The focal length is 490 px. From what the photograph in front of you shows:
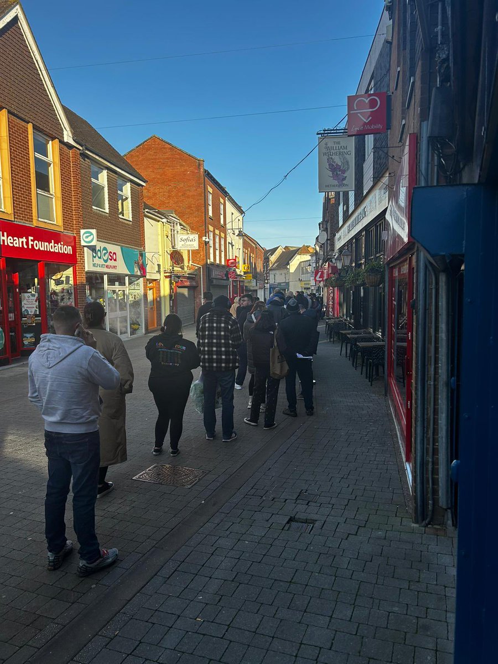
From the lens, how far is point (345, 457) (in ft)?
18.7

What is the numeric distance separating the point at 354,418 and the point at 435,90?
5.42 metres

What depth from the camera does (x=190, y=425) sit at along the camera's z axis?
23.7 ft

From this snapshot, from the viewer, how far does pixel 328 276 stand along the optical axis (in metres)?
30.4

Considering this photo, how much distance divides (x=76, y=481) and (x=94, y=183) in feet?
50.7

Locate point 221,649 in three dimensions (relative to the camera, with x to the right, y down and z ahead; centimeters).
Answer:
(-15, 174, 270)

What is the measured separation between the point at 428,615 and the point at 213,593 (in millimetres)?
1324

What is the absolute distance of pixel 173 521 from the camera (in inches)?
166

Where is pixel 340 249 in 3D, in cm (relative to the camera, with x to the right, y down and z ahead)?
(431, -392, 2338)

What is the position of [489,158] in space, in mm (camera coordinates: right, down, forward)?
(781, -564, 1603)

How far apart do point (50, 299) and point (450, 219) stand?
46.7 feet

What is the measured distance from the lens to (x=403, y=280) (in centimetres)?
670

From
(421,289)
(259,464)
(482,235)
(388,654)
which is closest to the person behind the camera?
(482,235)

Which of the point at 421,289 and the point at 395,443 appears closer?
the point at 421,289

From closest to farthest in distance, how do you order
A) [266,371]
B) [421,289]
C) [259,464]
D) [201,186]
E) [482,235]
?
[482,235] → [421,289] → [259,464] → [266,371] → [201,186]

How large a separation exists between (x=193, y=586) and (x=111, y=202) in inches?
655

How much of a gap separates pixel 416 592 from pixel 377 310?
10617 millimetres

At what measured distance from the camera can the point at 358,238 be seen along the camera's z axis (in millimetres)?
17281

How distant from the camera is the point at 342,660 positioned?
8.48ft

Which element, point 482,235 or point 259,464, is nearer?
point 482,235

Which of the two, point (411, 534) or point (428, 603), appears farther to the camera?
point (411, 534)

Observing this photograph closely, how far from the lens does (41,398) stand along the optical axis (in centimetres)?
347

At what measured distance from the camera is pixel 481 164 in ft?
5.65
